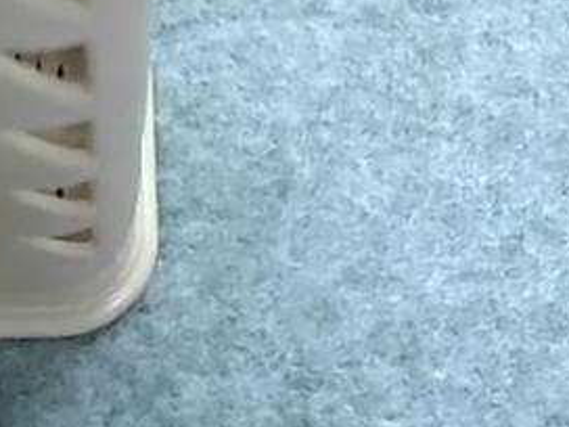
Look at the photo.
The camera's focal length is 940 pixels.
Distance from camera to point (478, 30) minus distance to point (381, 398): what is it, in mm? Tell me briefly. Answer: Estimated 41 mm.
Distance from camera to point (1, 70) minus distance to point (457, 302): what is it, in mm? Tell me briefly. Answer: Estimated -87 mm.
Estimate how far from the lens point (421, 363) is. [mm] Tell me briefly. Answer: 178 mm.
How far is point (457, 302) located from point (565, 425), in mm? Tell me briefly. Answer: Close to 31 mm.
